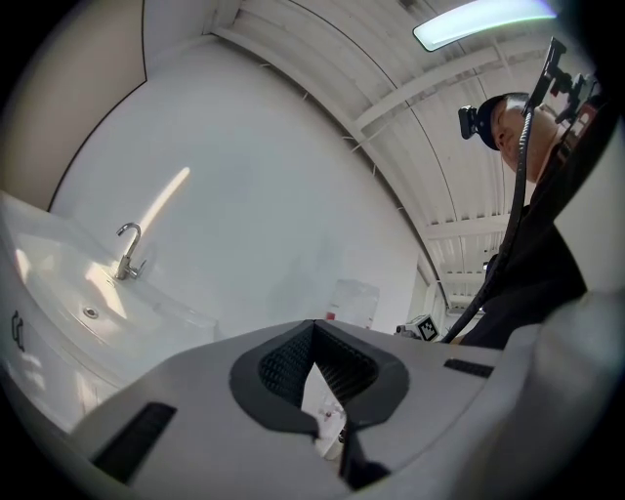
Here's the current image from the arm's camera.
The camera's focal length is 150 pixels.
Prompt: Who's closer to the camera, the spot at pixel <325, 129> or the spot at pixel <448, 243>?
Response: spot at pixel <325, 129>

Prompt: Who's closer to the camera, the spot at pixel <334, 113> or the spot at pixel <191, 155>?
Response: spot at pixel <191, 155>

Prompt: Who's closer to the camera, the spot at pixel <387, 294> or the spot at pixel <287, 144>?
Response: spot at pixel <287, 144>

